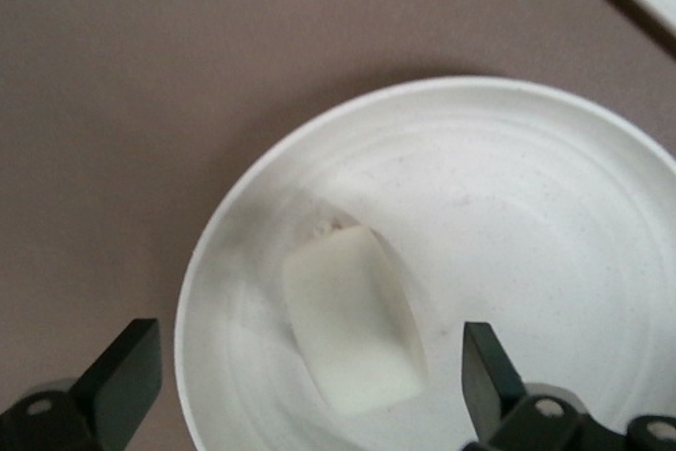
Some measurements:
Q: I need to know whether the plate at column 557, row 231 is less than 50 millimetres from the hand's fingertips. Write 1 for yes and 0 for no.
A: 0
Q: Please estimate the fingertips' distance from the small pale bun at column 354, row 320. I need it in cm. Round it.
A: 2 centimetres
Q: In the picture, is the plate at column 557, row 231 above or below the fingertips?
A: above
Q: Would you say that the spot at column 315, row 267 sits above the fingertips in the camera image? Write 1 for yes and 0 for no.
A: 1
